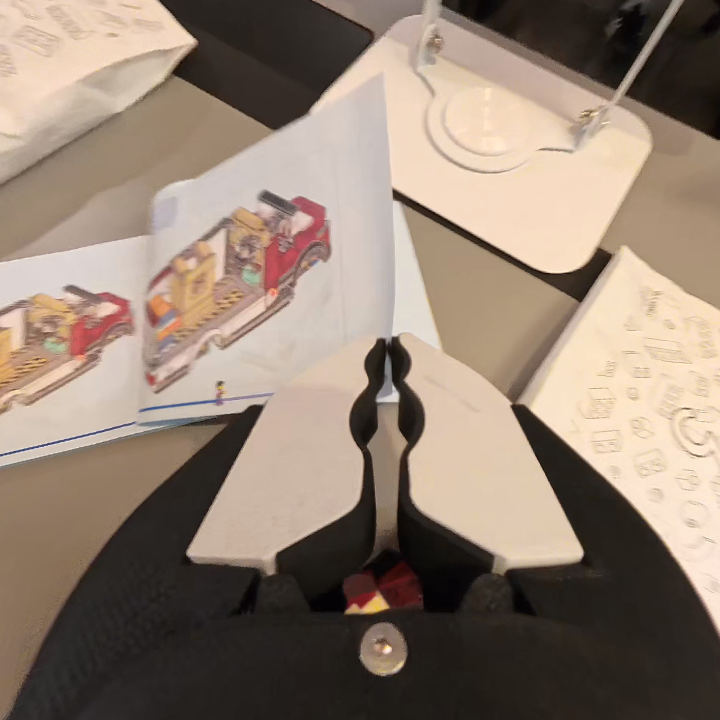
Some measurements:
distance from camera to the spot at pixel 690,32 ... 1.514 meters
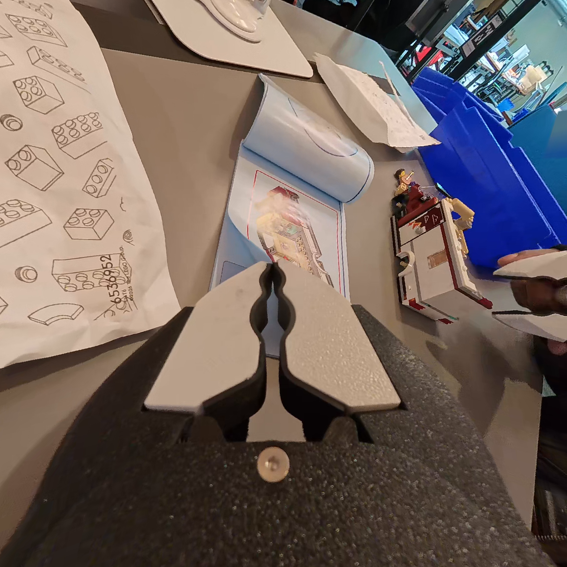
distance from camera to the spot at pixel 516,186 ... 0.400 meters
